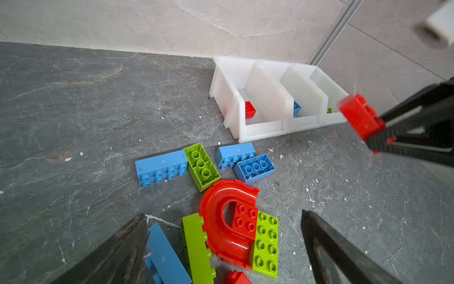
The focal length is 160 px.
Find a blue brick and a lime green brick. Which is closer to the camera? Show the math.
Blue brick: at (156, 168), depth ≈ 20.6 cm
Lime green brick: at (201, 271), depth ≈ 15.6 cm
Compare the depths: 15.6 < 20.6
Closer to the camera: lime green brick
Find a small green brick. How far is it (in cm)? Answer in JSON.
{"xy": [264, 250], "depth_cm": 19.3}
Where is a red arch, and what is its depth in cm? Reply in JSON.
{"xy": [227, 243], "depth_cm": 19.3}
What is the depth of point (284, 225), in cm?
24.2
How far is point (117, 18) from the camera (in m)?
0.365
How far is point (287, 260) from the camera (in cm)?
21.4
